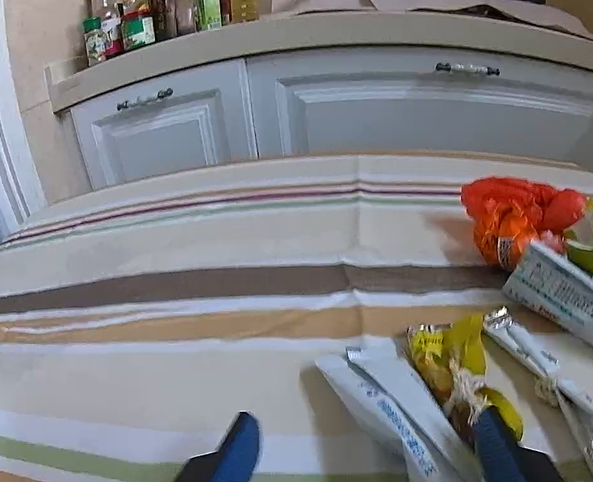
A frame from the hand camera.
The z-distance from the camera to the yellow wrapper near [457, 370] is 14.0 cm.
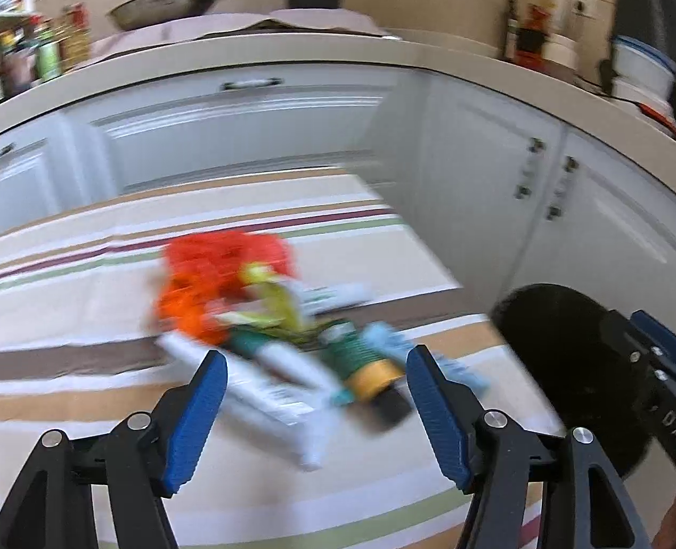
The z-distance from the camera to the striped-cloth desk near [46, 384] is 14.7 cm.
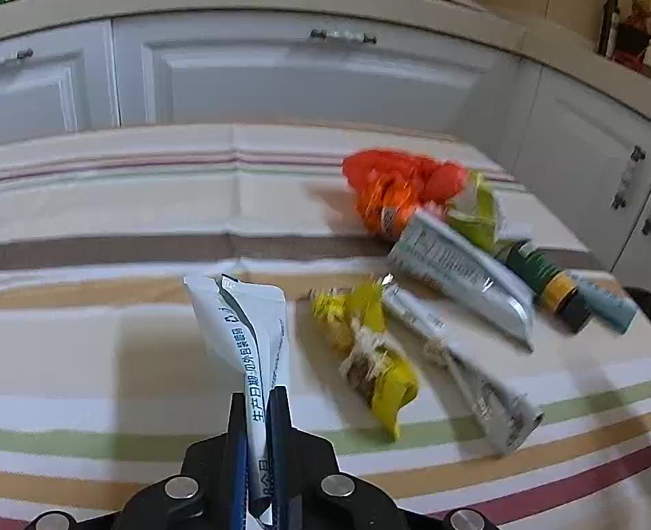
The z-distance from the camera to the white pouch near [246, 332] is 12.4 cm.
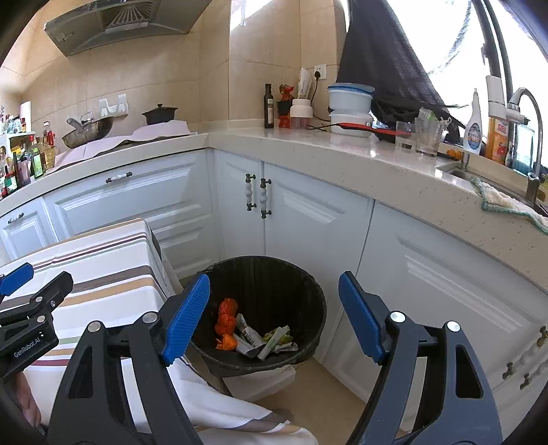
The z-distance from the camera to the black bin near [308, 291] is 41.3 cm.
